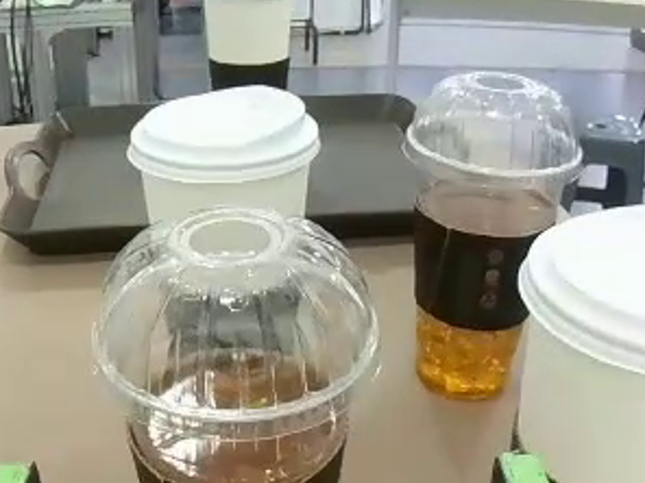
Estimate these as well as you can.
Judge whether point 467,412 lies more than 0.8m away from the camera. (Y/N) N
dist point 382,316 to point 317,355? about 0.300m
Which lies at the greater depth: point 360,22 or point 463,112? point 360,22
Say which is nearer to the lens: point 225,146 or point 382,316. point 225,146
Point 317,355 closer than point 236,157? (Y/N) Y
